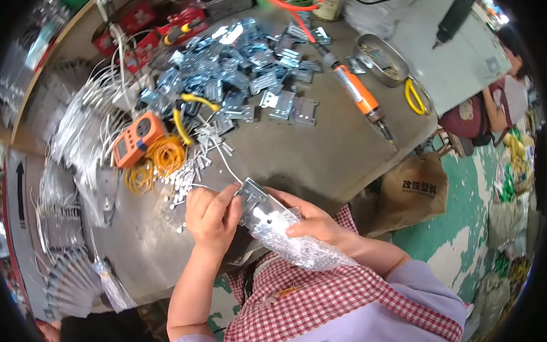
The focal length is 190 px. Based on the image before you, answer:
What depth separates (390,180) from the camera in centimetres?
98.8

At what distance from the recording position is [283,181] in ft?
1.110

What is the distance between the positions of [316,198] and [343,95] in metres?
0.229

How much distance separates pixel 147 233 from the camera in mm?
314

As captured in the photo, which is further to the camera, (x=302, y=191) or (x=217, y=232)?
(x=302, y=191)

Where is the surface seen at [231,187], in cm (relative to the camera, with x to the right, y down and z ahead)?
(-5.3, 2.1, 23.1)

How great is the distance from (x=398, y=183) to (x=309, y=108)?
0.932 m

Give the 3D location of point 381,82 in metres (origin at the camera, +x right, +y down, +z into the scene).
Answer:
(0.263, -0.212, 0.356)

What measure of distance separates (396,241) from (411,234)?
15.3 centimetres

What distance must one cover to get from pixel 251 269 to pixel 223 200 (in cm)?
27.2

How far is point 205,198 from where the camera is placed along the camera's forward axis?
22.1 cm

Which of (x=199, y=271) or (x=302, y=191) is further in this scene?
(x=302, y=191)

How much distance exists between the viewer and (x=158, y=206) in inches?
13.02

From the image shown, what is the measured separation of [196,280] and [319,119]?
1.194 feet

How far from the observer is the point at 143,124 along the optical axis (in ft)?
0.956

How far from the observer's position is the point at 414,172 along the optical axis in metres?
0.918

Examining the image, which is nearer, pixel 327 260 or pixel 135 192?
pixel 327 260

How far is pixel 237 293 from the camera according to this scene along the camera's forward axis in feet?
1.295

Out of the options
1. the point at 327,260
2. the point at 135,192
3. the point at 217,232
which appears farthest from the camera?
the point at 135,192

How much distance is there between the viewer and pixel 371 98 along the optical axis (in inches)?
12.83

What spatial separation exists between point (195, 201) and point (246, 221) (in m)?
0.078

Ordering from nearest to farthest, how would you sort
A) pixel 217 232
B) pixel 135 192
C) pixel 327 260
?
pixel 217 232, pixel 327 260, pixel 135 192

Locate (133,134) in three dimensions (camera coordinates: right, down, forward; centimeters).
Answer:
(-27.8, -7.2, 28.9)
